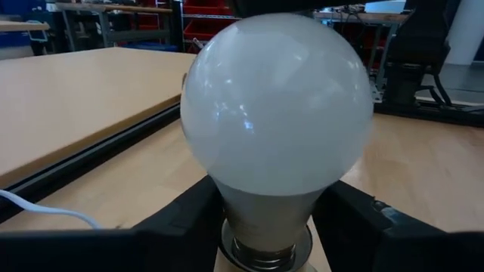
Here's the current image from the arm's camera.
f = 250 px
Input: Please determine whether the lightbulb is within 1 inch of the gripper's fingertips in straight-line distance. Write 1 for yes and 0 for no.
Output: 0
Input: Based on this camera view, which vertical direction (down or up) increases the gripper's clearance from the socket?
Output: Up.
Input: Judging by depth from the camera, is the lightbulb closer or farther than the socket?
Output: Closer.
